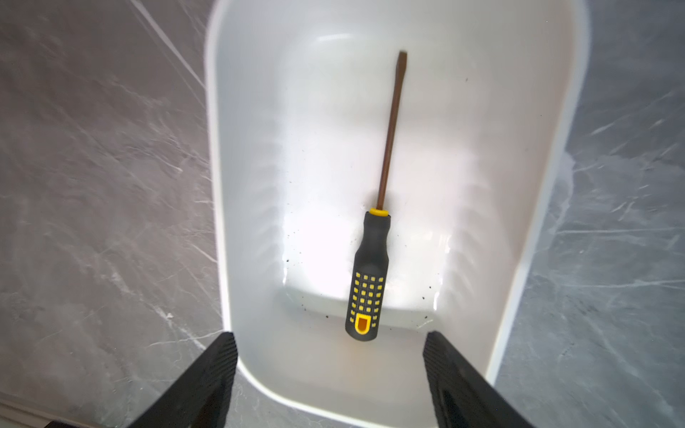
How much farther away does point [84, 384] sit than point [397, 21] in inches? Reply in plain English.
6.9 inches more distance.
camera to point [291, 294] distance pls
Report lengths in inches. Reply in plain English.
8.5 inches or so.
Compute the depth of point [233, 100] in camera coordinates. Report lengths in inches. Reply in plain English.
I'd estimate 5.5 inches.
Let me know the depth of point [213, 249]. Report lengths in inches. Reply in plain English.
The depth is 9.1 inches.
